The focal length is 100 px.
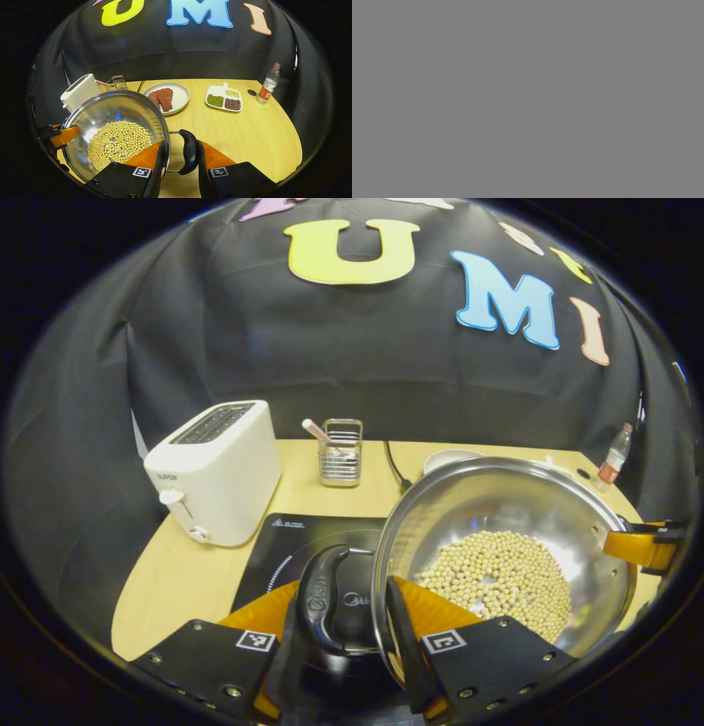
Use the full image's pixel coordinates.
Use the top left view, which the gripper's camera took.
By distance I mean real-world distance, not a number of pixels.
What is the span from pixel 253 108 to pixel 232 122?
149 mm

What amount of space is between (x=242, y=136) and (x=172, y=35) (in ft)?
1.935

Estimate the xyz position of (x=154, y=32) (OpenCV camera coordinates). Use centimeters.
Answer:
(-11.9, -39.4, 42.7)

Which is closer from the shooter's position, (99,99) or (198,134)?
(99,99)

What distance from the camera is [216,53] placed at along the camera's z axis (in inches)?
18.99

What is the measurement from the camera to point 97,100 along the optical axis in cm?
20.7

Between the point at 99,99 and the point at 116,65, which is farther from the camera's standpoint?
the point at 116,65

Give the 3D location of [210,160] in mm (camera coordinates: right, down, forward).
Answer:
(34, 70, 82)

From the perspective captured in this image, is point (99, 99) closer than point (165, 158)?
No

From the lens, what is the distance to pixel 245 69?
518mm

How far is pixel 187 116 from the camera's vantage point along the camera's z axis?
1.187ft

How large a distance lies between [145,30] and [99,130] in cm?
54.7

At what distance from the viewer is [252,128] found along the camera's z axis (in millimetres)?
277

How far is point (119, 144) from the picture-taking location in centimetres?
18.0

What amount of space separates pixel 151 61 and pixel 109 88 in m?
0.288

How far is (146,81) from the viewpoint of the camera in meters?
0.593

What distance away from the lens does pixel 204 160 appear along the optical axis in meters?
0.083
